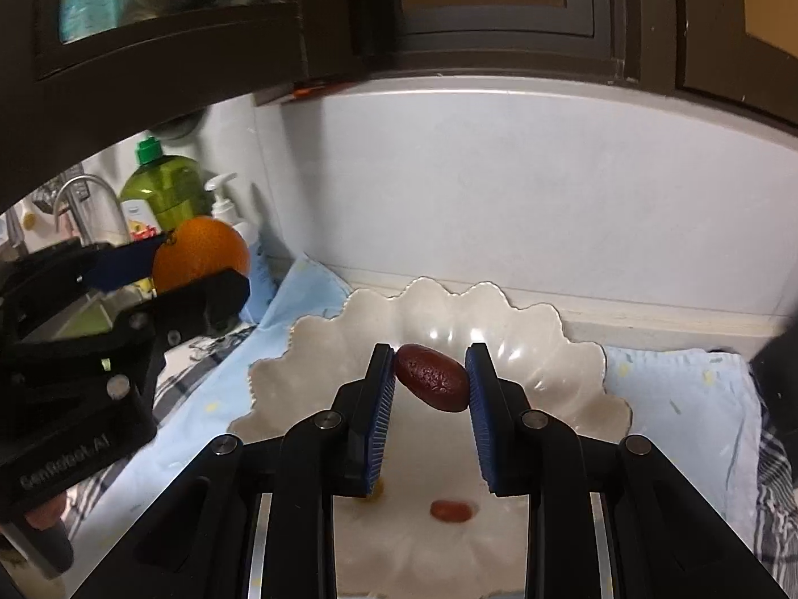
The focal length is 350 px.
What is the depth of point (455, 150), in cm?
27.7
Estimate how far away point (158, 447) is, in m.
0.227
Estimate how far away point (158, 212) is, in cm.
27.8
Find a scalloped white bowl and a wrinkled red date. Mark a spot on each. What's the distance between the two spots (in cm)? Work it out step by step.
Scalloped white bowl: pixel (401, 556), depth ≈ 16.6 cm
Wrinkled red date: pixel (426, 371), depth ≈ 10.9 cm
Gap across the image ≈ 15.7 cm
Depth gap = 16.6 − 10.9 = 5.7 cm
Straight-line distance = √(gap across the image² + depth gap²) = √(15.7² + 5.7²) = 16.7 cm
